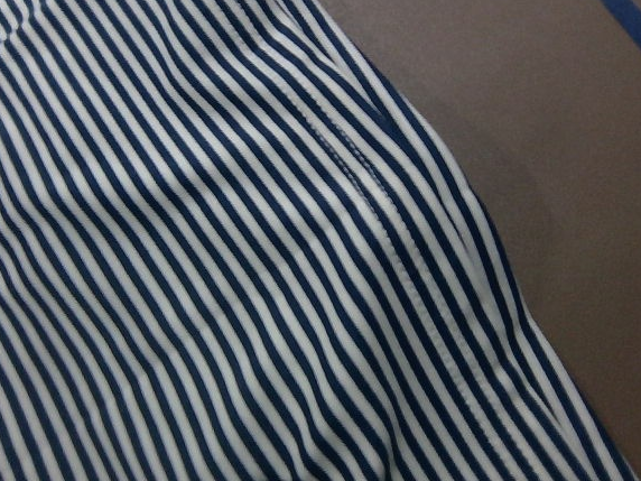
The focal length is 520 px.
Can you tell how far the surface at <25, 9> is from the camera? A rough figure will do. Roughly 8 inches from the viewpoint.
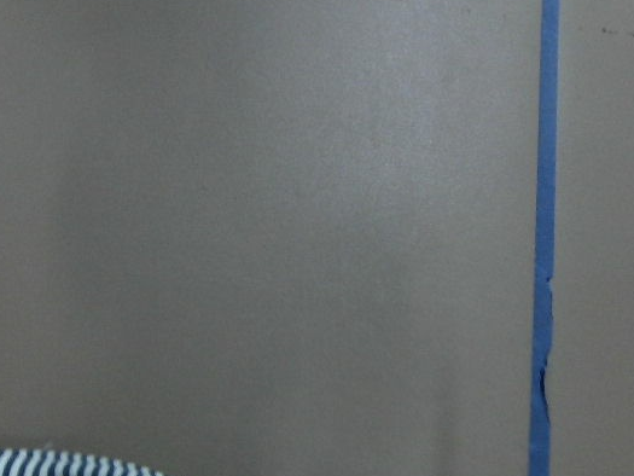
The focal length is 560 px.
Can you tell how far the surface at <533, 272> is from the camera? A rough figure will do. Roughly 11 inches from the viewpoint.
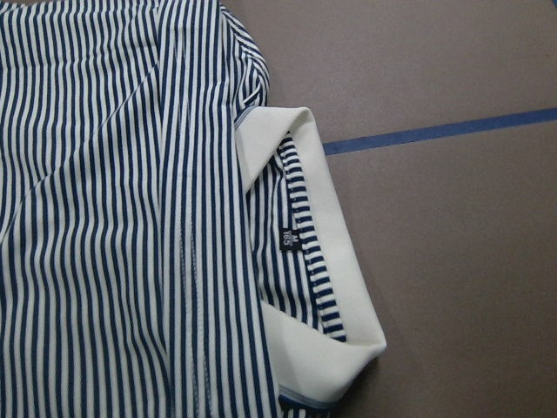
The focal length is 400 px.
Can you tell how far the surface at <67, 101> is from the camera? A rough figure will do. Roughly 12 inches from the viewpoint.
